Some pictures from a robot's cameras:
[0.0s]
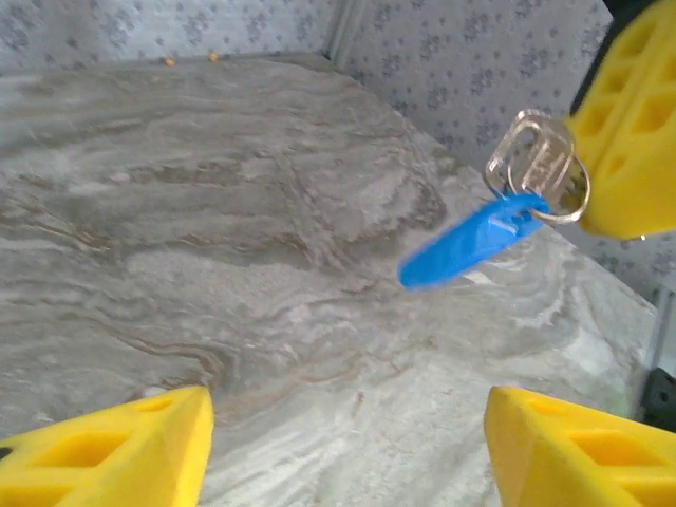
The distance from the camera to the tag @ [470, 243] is 10.7 cm.
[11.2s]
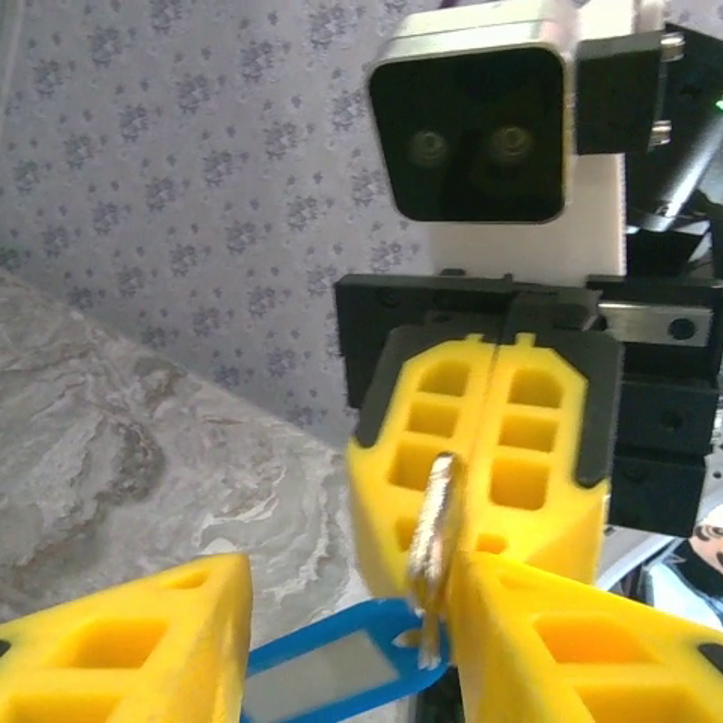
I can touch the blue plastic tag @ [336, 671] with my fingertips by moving 0.2 cm to the left, 2.2 cm down and 0.1 cm forward.
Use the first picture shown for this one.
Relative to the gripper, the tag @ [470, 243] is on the right.
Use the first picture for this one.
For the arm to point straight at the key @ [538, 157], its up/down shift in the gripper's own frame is 4.8 cm up.
